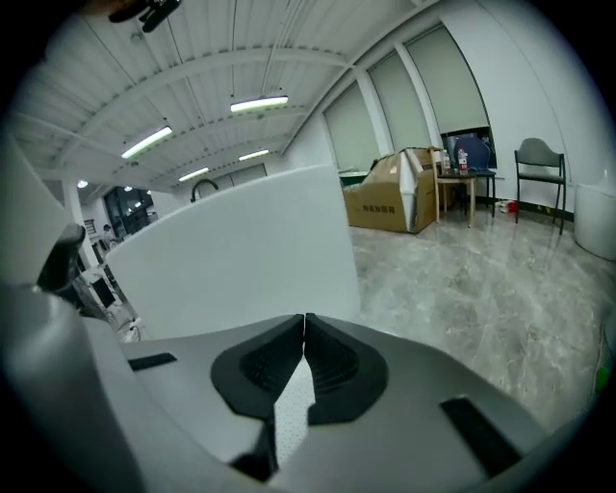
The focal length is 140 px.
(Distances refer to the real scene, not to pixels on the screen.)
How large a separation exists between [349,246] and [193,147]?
5.337 meters

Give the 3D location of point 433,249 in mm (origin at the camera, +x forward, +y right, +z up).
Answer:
(794, 845, -39)

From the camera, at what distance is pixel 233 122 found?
9.278 ft

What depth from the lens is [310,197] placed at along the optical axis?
1.284ft

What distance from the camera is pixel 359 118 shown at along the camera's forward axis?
8.146 ft

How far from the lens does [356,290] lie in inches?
22.11

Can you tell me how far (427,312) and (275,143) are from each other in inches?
260.10

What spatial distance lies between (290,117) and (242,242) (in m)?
5.162

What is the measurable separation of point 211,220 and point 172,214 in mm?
101

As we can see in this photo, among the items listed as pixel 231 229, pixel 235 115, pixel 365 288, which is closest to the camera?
pixel 231 229

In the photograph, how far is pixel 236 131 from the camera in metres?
3.455

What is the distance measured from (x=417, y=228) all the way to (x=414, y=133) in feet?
6.698

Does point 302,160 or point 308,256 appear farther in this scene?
point 302,160

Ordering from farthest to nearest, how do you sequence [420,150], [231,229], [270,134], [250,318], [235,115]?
[270,134] → [235,115] → [420,150] → [250,318] → [231,229]

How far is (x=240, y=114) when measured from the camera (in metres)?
2.763

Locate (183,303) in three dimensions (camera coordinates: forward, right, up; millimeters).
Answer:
(317, -344, -167)

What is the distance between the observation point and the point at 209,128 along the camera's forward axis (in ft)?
8.706

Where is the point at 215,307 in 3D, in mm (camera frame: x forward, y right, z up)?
(353, -259, -180)

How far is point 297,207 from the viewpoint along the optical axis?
385 mm

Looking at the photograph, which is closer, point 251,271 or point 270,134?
point 251,271

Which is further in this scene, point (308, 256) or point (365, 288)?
point (365, 288)

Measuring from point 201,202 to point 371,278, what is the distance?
818 millimetres

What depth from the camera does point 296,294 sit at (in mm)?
442
